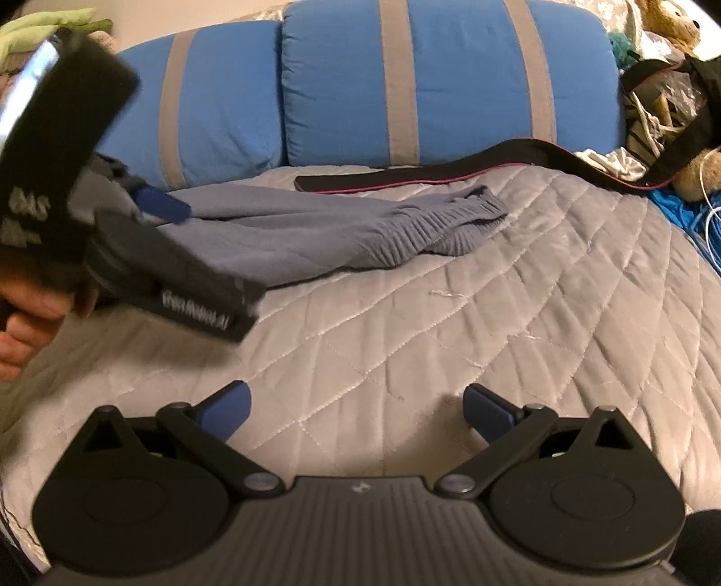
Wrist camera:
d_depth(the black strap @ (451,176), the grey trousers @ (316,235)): 15.8 centimetres.
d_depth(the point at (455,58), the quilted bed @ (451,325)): 17.7 centimetres.
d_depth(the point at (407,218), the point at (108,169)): 12.1 centimetres.
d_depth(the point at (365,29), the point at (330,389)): 21.2 centimetres.
